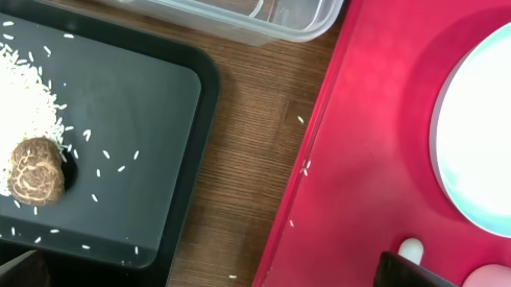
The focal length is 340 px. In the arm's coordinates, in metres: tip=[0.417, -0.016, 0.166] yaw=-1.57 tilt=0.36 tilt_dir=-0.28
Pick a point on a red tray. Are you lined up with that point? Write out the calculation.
Red tray: pixel (365, 200)
Where the gripper would land: (190, 168)
Offset right in the image ≈ 0.150 m
Offset up in the image ≈ -0.030 m
Image right, in the arm's axes = (cos(yaw), sin(yaw)) = (cos(-1.57), sin(-1.57)) = (0.001, -1.000)
Image up, in the arm's axes = (-sin(yaw), cos(yaw)) = (1.000, 0.001)
Move = offset right · image right + offset up · image up = 0.150 · (0.001, -1.000) + (-0.030) · (1.000, 0.001) = (-0.030, -0.150) m
Goal = tip + move = (0.417, -0.016) + (-0.030, -0.150) = (0.387, -0.166) m
Distance to move = √((-0.030)² + (-0.150)²) = 0.153 m
Lined up (within 0.02 m)? 0.153 ≥ 0.02, so no
